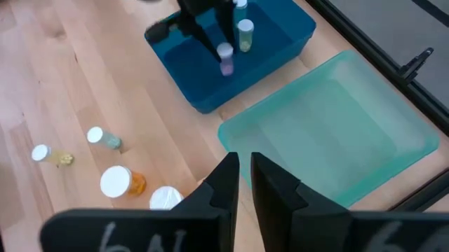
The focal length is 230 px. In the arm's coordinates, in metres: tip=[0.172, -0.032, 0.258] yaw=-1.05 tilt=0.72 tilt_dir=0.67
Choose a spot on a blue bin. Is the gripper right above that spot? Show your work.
Blue bin: at (284, 24)
Going straight down, the gripper lands at: (253, 196)
Offset right in the picture: about 0.076 m
Offset up in the picture: about 0.325 m
Picture right, in the arm's axes = (cos(yaw), sin(yaw)) = (cos(-1.05), sin(-1.05)) = (0.498, -0.867)
Picture up, in the arm's axes = (-sin(yaw), cos(yaw)) = (0.867, 0.498)
Move = offset right * picture right + offset up * picture up = 0.076 * (0.498, -0.867) + 0.325 * (0.867, 0.498) = (0.320, 0.096) m
Goal = tip + move = (0.172, -0.032) + (0.320, 0.096) = (0.492, 0.064) m
Distance to move = sqrt(0.320^2 + 0.096^2) = 0.334 m
Lined up (within 0.02 m)? 0.334 >= 0.02, so no
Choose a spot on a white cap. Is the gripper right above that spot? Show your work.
White cap: at (116, 179)
Going straight down, the gripper lands at: (253, 196)
Offset right in the picture: about -0.189 m
Offset up in the picture: about 0.020 m
Picture right, in the arm's axes = (cos(yaw), sin(yaw)) = (cos(-1.05), sin(-1.05)) = (0.498, -0.867)
Picture up, in the arm's axes = (-sin(yaw), cos(yaw)) = (0.867, 0.498)
Move = offset right * picture right + offset up * picture up = -0.189 * (0.498, -0.867) + 0.020 * (0.867, 0.498) = (-0.077, 0.174) m
Goal = tip + move = (0.172, -0.032) + (-0.077, 0.174) = (0.095, 0.142) m
Distance to move = sqrt((-0.077)^2 + 0.174^2) = 0.190 m
Lined up (within 0.02 m)? 0.190 >= 0.02, so no
